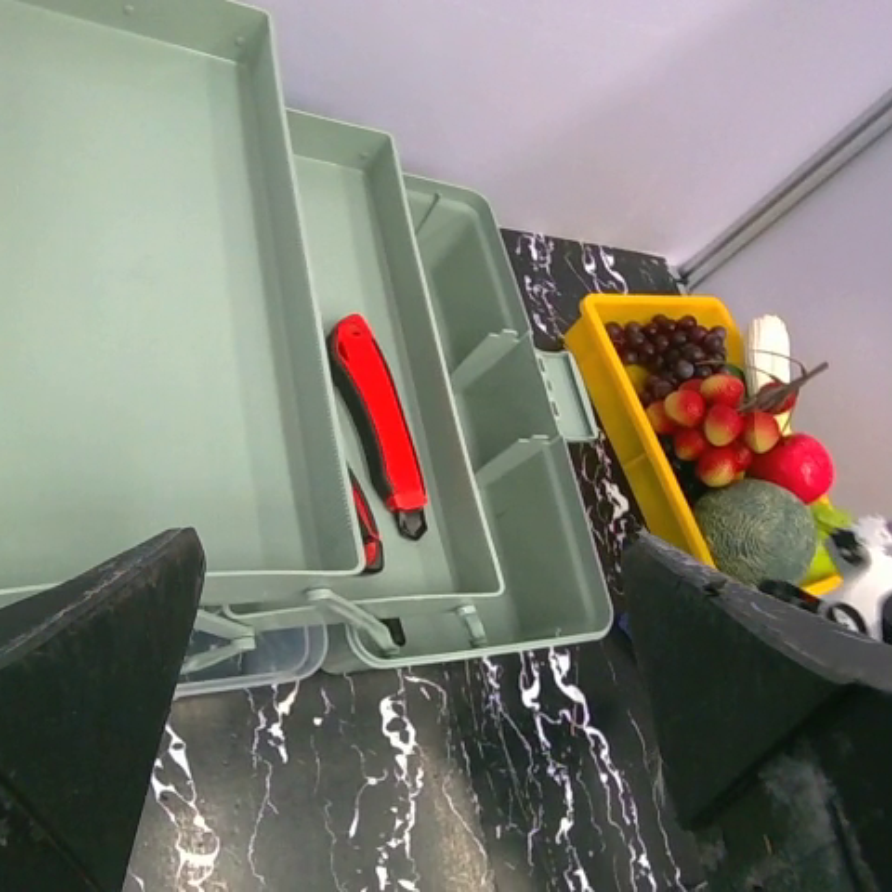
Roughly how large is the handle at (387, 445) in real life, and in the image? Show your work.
True span: about 15.6 cm
Opposite edges: (342, 320), (421, 536)
Span in pixels = sqrt((421 - 342)^2 + (536 - 320)^2) = 230 px
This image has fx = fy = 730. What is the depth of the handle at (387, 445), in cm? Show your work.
Depth = focal length * true span / span in pixels = 730 * 15.6 / 230 = 49.5 cm
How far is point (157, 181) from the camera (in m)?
0.415
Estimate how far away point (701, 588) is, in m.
0.109
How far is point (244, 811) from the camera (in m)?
0.470
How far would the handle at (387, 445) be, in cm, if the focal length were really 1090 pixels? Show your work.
Depth = focal length * true span / span in pixels = 1090 * 15.6 / 230 = 73.9 cm
